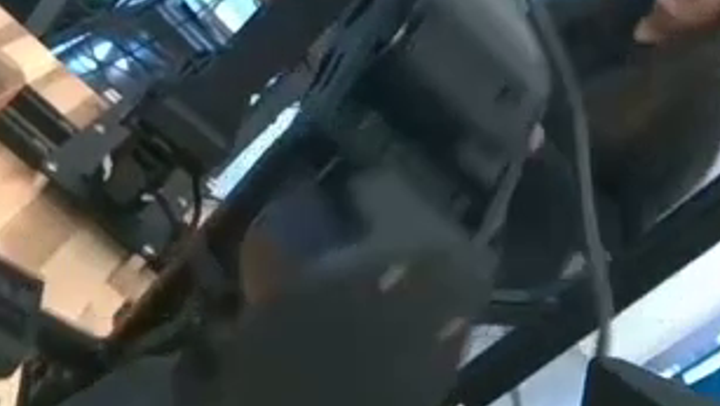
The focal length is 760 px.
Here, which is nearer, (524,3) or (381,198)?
(381,198)

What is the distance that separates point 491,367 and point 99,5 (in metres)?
2.120

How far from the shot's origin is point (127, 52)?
2562mm

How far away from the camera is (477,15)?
0.261 metres

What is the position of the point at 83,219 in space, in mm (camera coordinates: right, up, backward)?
(-242, -15, -654)

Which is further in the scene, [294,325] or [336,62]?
[336,62]

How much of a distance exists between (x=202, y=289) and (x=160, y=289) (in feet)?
0.084

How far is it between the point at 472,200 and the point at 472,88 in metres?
0.038

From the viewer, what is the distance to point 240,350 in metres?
0.198

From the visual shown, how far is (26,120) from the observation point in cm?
66.9

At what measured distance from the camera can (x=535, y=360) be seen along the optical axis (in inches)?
26.84

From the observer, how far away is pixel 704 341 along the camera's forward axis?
14.431 feet

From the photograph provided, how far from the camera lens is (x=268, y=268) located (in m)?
0.205

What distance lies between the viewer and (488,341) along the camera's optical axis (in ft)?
2.288

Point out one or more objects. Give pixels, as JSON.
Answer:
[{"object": "person", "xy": [690, 29]}]

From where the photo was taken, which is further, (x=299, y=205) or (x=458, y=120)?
(x=458, y=120)

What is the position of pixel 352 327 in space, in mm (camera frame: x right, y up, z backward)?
(-2, -33, -199)

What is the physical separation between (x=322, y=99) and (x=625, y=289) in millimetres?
472
